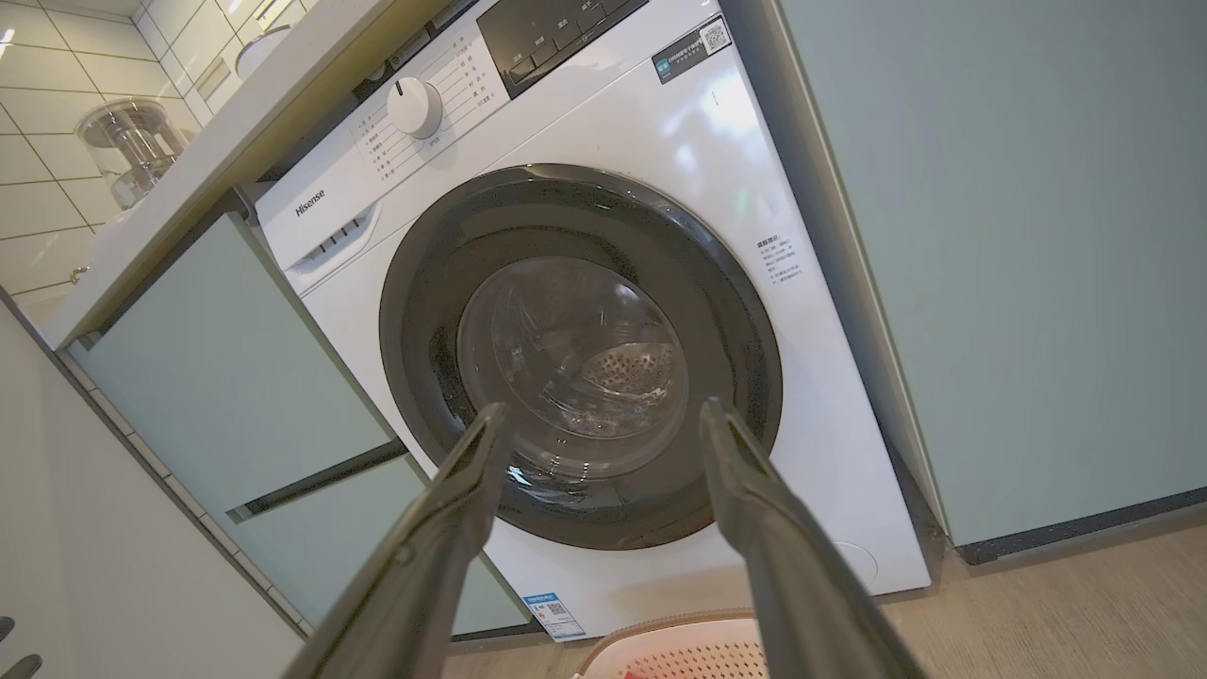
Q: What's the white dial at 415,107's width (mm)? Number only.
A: 61
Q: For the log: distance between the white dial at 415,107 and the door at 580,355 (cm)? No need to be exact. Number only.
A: 33
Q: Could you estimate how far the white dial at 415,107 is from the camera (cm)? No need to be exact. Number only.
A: 47
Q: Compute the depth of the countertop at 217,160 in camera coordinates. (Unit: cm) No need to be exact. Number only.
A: 52
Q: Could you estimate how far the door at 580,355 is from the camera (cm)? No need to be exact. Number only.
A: 58
